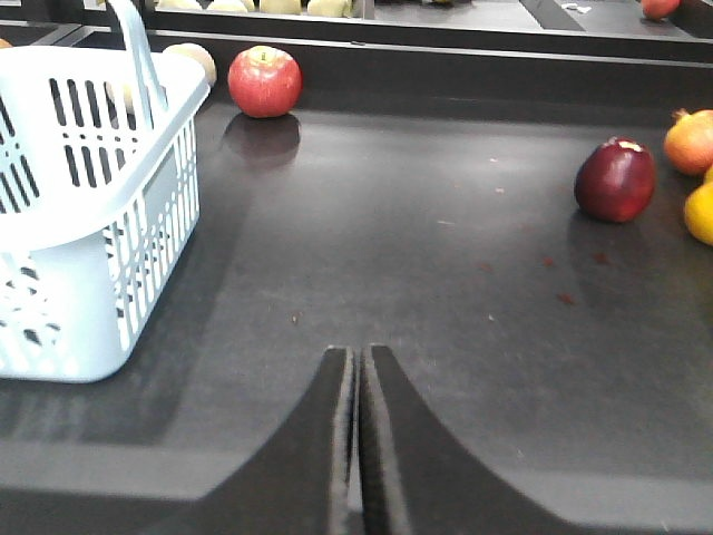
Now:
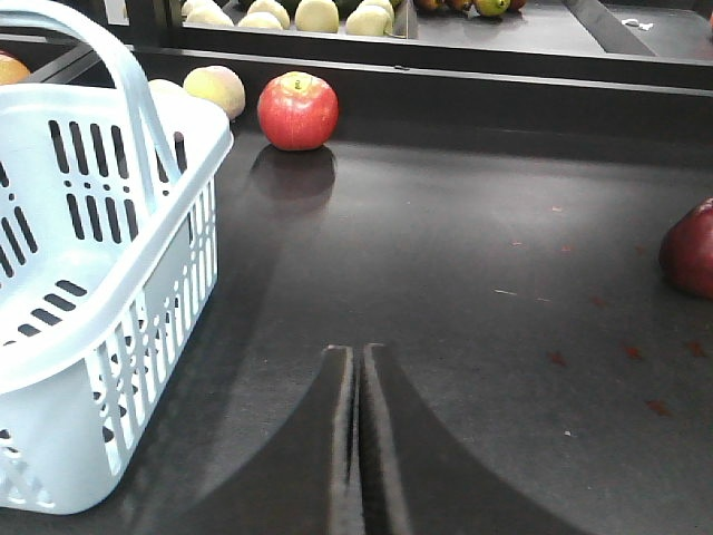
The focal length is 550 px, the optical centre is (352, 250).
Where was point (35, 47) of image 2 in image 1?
[19, 30]
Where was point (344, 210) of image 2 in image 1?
[309, 164]
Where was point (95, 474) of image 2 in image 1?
[110, 342]
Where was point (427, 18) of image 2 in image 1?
[383, 4]
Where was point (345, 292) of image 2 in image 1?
[311, 226]
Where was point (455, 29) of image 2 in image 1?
[409, 13]
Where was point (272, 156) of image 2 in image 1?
[243, 123]
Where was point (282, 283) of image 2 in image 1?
[255, 220]
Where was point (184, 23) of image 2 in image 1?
[156, 8]
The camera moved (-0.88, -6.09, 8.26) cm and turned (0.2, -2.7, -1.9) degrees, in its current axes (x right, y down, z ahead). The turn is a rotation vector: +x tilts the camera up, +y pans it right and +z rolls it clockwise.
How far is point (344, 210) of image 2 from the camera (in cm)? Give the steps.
In image 1: (309, 164)
Lens distortion: small
Corrected for the turn = (309, 164) rotated by (-0.2, 2.7, 1.9) degrees = (338, 165)
Parallax in y = 165 - 210 = -45 px
Pixels from centre = 165 - 250 = -85 px
Depth = (focal length * move down - pixels from centre * move ahead) / parallax = (550 * (-6.09) - (-85) * 8.26) / (-45) = (-3349.5 - (-702.1)) / (-45) = -2647.4 / (-45) = 58.8 cm
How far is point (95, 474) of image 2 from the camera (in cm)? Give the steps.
In image 1: (110, 342)
Lens distortion: small
Corrected for the turn = (110, 342) rotated by (-0.2, 2.7, 1.9) degrees = (137, 335)
Parallax in y = 335 - 474 = -139 px
Pixels from centre = 335 - 250 = 85 px
Depth = (focal length * move down - pixels from centre * move ahead) / parallax = (550 * (-6.09) - 85 * 8.26) / (-139) = (-3349.5 - 702.1) / (-139) = -4051.6 / (-139) = 29.1 cm
